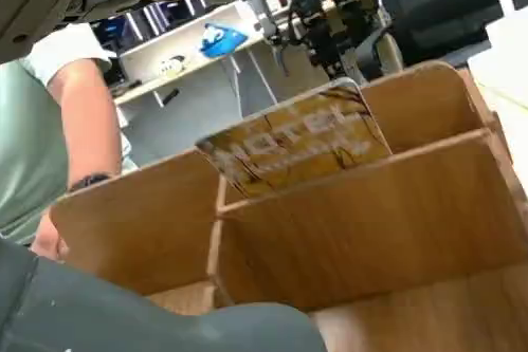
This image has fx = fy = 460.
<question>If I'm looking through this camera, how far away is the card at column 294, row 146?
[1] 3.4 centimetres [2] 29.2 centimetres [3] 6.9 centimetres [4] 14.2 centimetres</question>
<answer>4</answer>
